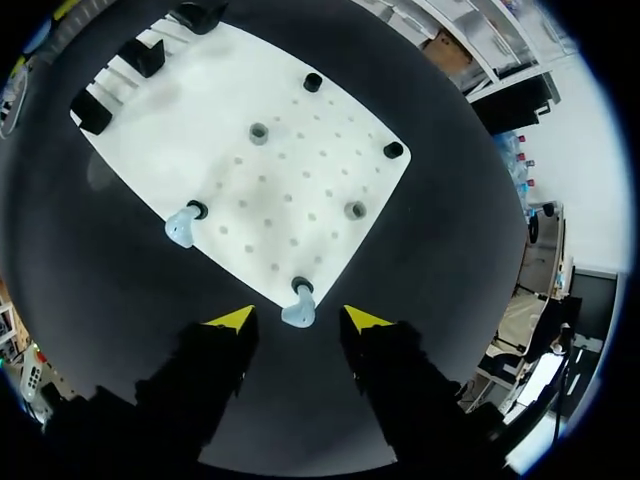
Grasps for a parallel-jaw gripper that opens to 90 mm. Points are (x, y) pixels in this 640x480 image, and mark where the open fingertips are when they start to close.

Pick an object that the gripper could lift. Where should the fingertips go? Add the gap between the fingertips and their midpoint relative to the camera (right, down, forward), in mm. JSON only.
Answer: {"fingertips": [[166, 212], [220, 229]], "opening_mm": 37, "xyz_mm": [-68, -8, 112]}

